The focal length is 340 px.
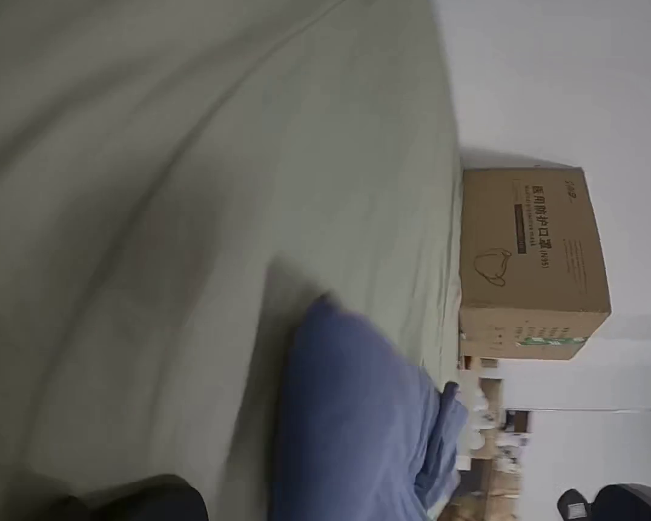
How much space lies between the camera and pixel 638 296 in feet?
5.079

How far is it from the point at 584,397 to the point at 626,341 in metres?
0.798

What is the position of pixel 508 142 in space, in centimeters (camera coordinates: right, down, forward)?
(62.7, -45.3, 108.5)

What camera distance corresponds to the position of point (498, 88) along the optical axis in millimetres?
916

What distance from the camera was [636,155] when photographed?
2.857ft

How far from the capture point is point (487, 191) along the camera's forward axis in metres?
1.161

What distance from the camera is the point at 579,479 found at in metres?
2.191

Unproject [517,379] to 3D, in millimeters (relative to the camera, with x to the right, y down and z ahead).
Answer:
(1848, 1121, 2825)

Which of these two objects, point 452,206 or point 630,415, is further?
point 630,415

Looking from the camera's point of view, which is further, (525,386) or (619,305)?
(525,386)

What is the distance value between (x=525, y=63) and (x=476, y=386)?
101.3cm

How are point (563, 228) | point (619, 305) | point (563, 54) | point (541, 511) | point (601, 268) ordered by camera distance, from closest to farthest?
point (563, 54) → point (601, 268) → point (563, 228) → point (619, 305) → point (541, 511)

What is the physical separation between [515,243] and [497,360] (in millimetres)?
2468

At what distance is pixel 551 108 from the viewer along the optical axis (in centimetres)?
89.8

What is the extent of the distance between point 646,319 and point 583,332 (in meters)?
1.681

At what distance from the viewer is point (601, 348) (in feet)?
7.428

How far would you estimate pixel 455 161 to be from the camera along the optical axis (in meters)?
0.919

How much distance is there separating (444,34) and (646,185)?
97.9 centimetres

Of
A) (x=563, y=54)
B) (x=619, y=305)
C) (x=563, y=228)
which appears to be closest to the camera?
(x=563, y=54)

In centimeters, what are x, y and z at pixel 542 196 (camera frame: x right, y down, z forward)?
(76.0, -26.4, 106.7)

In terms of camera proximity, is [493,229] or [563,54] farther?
[493,229]

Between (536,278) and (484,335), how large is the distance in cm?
30.1

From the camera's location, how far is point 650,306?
1583mm
